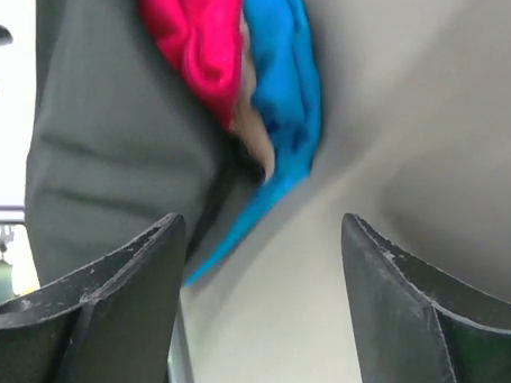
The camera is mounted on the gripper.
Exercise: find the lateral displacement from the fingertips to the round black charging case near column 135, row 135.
The camera can't see the round black charging case from here.
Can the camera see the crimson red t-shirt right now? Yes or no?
yes
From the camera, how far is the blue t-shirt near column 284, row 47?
Roughly 17.7 cm.
